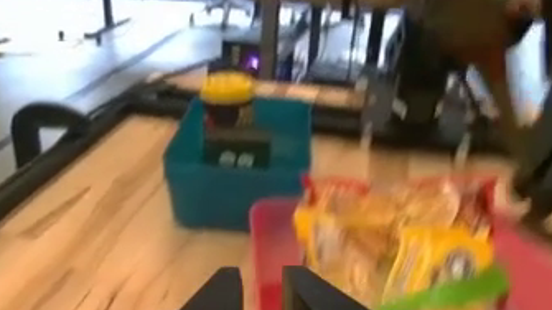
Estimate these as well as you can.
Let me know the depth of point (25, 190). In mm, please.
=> 499 millimeters.
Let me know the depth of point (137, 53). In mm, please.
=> 3985 millimeters.
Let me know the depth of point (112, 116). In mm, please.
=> 666 millimeters.
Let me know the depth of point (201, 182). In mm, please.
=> 445 millimeters.
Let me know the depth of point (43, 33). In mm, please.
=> 4214 millimeters.
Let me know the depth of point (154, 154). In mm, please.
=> 608 millimeters.
